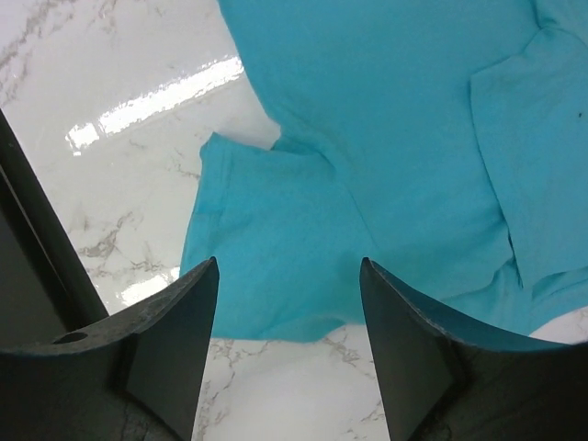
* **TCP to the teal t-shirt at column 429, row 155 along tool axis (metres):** 0.13
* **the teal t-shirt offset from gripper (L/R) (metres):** right: 0.10
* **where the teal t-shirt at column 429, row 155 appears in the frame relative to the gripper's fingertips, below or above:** above
